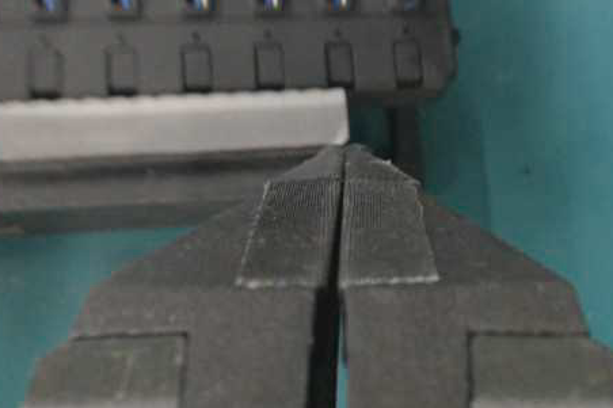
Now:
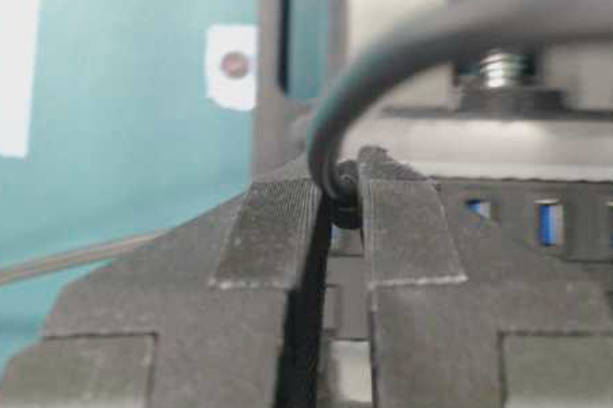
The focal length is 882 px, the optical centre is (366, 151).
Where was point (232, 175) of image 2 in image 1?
out of view
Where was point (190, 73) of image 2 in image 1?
out of view
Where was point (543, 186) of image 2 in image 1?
out of view
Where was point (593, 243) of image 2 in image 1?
[240, 3]
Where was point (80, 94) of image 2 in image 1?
out of view
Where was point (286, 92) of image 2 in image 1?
out of view
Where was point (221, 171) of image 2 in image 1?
out of view
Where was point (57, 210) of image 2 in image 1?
out of view
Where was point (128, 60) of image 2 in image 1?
out of view
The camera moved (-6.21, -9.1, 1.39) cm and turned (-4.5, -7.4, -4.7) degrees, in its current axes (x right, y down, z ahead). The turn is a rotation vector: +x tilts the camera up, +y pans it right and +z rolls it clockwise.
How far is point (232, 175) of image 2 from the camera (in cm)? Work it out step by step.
Match in image 1: out of view, so can't triangulate
Depth ≈ 30.1 cm
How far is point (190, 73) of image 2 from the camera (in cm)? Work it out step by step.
Match in image 1: out of view, so can't triangulate
Depth ≈ 30.7 cm
